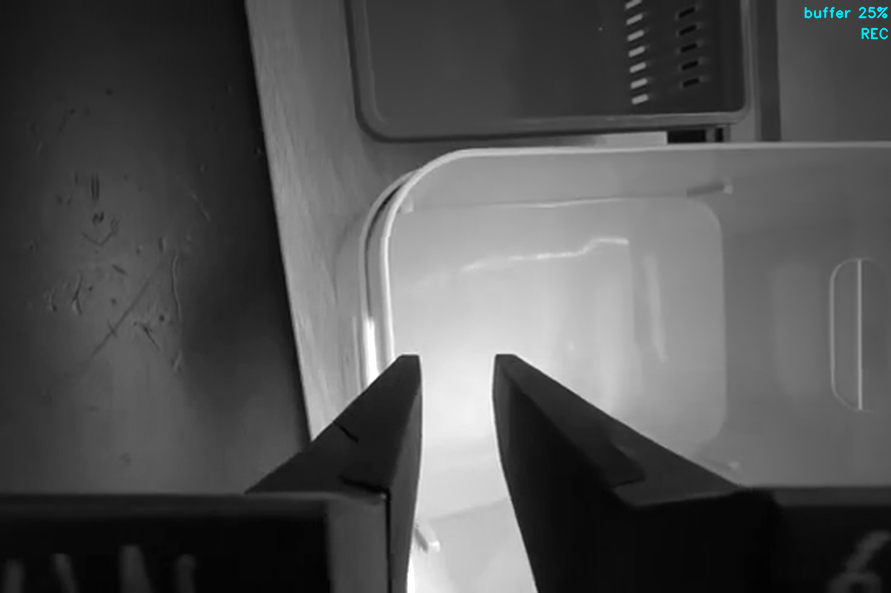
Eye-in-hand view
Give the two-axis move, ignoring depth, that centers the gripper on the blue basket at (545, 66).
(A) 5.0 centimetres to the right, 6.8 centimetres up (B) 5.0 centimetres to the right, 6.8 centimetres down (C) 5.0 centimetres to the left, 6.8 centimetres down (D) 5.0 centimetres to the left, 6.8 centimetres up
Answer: (A)
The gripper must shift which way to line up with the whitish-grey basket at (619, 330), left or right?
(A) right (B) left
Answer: (A)
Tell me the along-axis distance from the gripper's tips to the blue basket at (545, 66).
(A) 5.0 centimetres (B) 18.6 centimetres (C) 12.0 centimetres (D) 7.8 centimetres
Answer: (B)
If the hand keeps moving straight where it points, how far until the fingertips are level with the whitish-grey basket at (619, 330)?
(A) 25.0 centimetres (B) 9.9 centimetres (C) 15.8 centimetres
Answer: (C)
